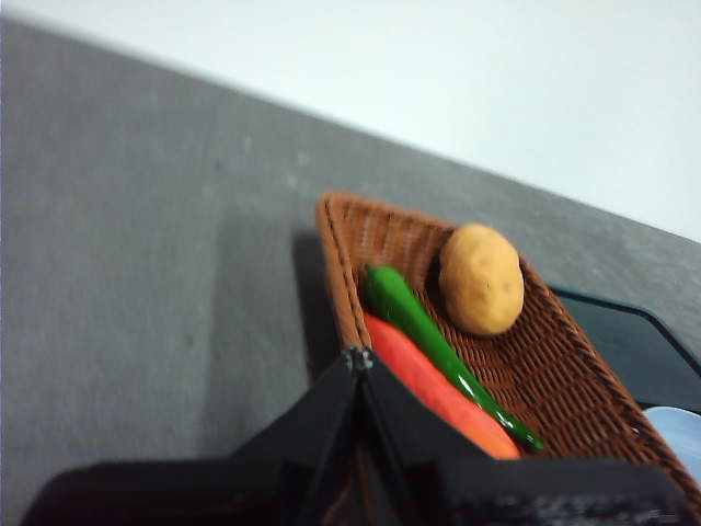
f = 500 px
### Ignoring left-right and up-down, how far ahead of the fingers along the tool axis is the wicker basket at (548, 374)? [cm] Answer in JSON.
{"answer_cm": 20.2}

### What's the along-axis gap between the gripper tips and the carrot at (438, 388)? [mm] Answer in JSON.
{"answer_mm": 133}

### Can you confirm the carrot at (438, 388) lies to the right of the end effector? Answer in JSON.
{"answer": true}

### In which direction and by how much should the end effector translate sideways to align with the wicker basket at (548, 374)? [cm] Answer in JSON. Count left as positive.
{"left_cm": -13.4}

